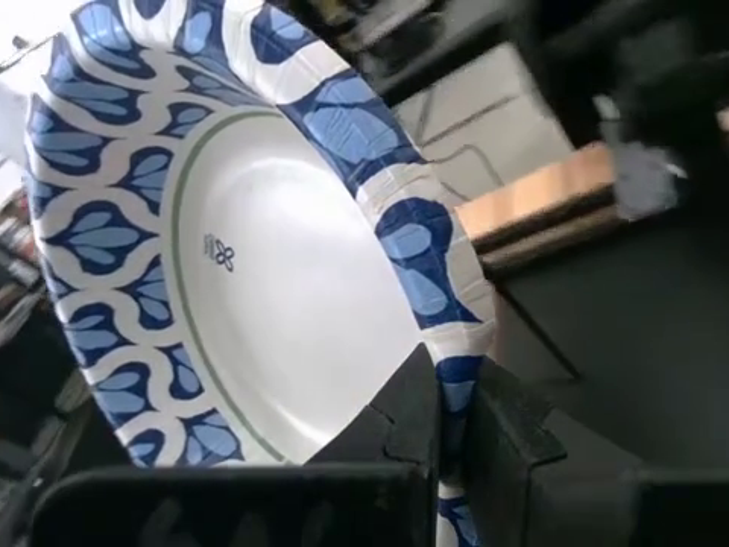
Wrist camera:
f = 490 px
If I'm looking through this camera, how far away is the spot at (248,339) (m)? Tell me briefly. Answer: I'd say 0.183 m.
Estimate the camera's range to the spot at (339,111). Give it in m. Tell me briefly. Answer: About 0.087 m.
Is the spot at (117,318) located more distant from the camera compared to the spot at (34,427)? (yes/no) Answer: no
Is the spot at (445,366) farther from the camera than the spot at (316,524)? (yes/no) Answer: yes
Where along the depth axis is the spot at (652,257), counting from the camera (m)? Tell me briefly. Answer: 0.457 m from the camera.
